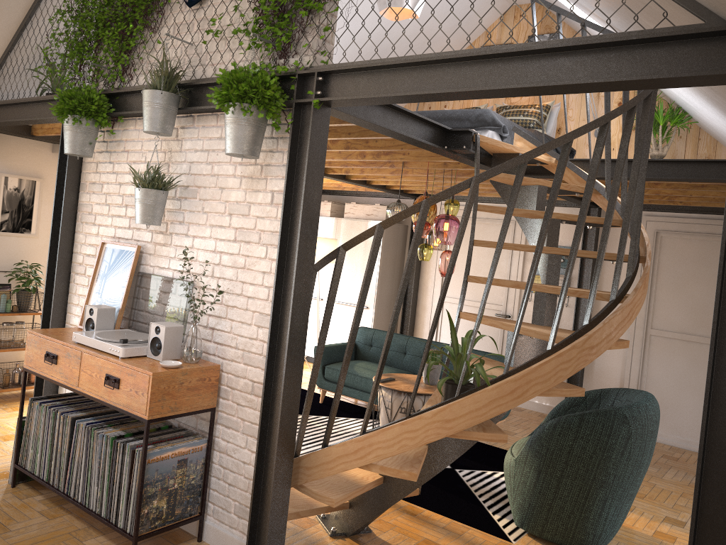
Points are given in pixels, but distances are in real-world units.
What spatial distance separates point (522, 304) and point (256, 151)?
1.50 m

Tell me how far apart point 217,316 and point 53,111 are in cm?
183

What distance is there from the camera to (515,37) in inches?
299

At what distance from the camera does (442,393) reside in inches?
123

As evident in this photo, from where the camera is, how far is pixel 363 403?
671 cm

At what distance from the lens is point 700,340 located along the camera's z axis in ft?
20.5

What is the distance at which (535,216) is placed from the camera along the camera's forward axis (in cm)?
402

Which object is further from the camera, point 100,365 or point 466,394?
point 100,365

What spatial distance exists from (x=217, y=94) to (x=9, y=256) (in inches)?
158

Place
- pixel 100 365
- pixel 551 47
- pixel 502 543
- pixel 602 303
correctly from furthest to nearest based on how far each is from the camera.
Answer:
pixel 602 303 > pixel 502 543 > pixel 100 365 > pixel 551 47

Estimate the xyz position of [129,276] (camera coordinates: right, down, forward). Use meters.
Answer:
(-1.43, 0.19, 3.84)

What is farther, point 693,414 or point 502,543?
point 693,414

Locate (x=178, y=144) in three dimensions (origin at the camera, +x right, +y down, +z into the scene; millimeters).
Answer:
(-1110, -609, 3775)

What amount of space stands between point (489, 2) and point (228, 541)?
6.41 m

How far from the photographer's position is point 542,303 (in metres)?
3.59

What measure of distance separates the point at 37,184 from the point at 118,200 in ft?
8.45

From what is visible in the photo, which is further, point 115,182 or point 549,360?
point 115,182

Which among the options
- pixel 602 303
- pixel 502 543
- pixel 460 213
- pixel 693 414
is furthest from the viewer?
pixel 460 213

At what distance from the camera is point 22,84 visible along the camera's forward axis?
217 inches

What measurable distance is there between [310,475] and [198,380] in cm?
76

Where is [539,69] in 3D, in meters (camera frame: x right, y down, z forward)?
(0.68, -0.68, 2.41)

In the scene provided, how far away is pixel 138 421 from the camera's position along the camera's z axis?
3.55 m

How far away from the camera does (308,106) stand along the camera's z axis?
3112mm
